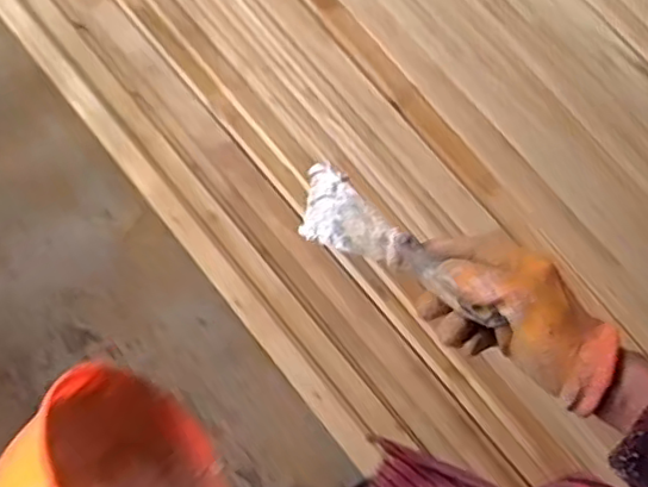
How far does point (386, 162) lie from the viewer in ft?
4.489

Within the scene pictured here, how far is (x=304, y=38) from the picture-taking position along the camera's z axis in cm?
143.1

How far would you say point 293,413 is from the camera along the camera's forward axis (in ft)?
4.596

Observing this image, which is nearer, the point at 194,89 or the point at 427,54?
the point at 427,54

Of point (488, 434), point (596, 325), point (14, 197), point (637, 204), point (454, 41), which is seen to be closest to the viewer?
point (596, 325)

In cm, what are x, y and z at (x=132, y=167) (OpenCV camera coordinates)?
(-40.8, -16.3, 152.4)

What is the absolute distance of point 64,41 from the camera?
1.595 m

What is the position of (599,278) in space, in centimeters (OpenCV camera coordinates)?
(49.7, 6.2, 128.5)

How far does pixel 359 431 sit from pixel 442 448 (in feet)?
0.536

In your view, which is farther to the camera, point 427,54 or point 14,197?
point 14,197

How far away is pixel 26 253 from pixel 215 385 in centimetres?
48.1

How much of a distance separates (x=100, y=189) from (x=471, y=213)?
788mm

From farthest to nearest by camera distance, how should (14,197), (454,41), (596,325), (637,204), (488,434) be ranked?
(14,197)
(488,434)
(454,41)
(637,204)
(596,325)

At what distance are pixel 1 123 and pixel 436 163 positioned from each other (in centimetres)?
95.5

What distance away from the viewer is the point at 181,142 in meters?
1.523

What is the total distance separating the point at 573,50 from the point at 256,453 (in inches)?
36.05

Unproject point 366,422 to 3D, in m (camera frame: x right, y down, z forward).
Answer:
(0.081, 0.343, 1.374)

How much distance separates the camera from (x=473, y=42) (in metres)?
1.179

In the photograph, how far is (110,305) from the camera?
1.474m

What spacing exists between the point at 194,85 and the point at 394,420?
815 millimetres

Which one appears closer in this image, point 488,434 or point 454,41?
point 454,41

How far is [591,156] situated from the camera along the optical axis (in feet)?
3.637

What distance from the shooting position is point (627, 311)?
1.274 m
